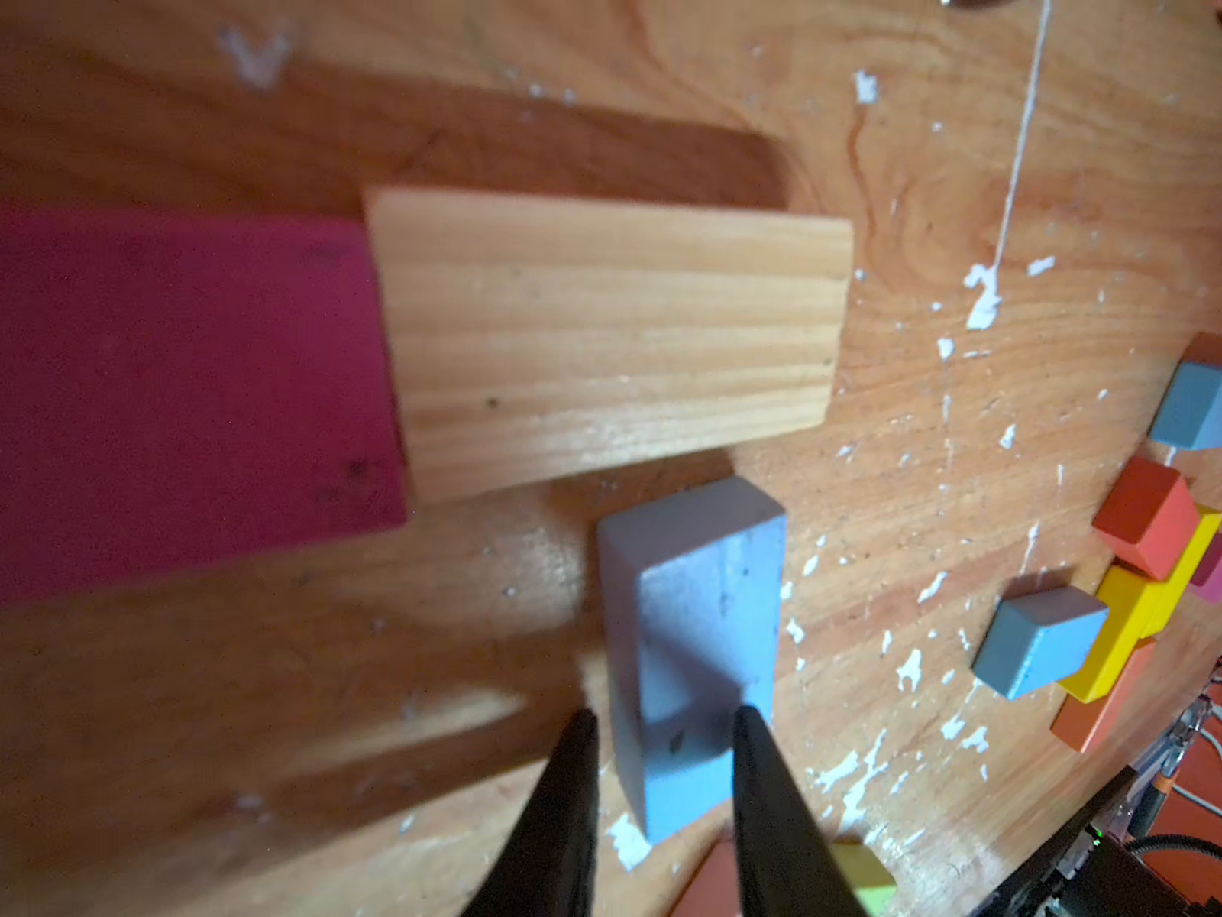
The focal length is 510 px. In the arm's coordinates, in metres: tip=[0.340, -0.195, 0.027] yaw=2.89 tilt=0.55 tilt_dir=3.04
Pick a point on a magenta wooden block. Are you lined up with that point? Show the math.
Magenta wooden block: pixel (147, 396)
Where the gripper would land: (665, 734)
Gap right in the image ~ -0.049 m
Gap up in the image ~ 0.071 m
Image right, in the arm's axes = (cos(yaw), sin(yaw)) = (cos(2.89), sin(2.89)) = (-0.969, 0.249)
Image up, in the arm's axes = (-sin(yaw), cos(yaw)) = (-0.249, -0.969)
Move = gap right * image right + gap up * image up = -0.049 * (-0.969, 0.249) + 0.071 * (-0.249, -0.969) = (0.030, -0.081) m
Goal = tip + move = (0.340, -0.195) + (0.030, -0.081) = (0.370, -0.276) m
Length of the move = sqrt(0.030**2 + (-0.081)**2) = 0.086 m
Lined up (within 0.02 m)? 0.086 >= 0.02, so no
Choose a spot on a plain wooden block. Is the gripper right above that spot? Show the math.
Plain wooden block: pixel (605, 340)
Where the gripper would land: (665, 734)
Gap right in the image ~ -0.011 m
Gap up in the image ~ 0.071 m
Image right, in the arm's axes = (cos(yaw), sin(yaw)) = (cos(2.89), sin(2.89)) = (-0.969, 0.249)
Image up, in the arm's axes = (-sin(yaw), cos(yaw)) = (-0.249, -0.969)
Move = gap right * image right + gap up * image up = -0.011 * (-0.969, 0.249) + 0.071 * (-0.249, -0.969) = (-0.007, -0.072) m
Goal = tip + move = (0.340, -0.195) + (-0.007, -0.072) = (0.333, -0.267) m
Length of the move = sqrt((-0.007)**2 + (-0.072)**2) = 0.072 m
Lined up (within 0.02 m)? 0.072 >= 0.02, so no
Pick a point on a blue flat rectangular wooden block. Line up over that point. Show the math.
Blue flat rectangular wooden block: pixel (696, 627)
Where the gripper would land: (665, 734)
Gap right in the image ~ 0.002 m
Gap up in the image ~ 0.026 m
Image right, in the arm's axes = (cos(yaw), sin(yaw)) = (cos(2.89), sin(2.89)) = (-0.969, 0.249)
Image up, in the arm's axes = (-sin(yaw), cos(yaw)) = (-0.249, -0.969)
Move = gap right * image right + gap up * image up = 0.002 * (-0.969, 0.249) + 0.026 * (-0.249, -0.969) = (-0.008, -0.025) m
Goal = tip + move = (0.340, -0.195) + (-0.008, -0.025) = (0.332, -0.220) m
Length of the move = sqrt((-0.008)**2 + (-0.025)**2) = 0.026 m
Lined up already (within 0.02 m)? 0.026 >= 0.02, so no
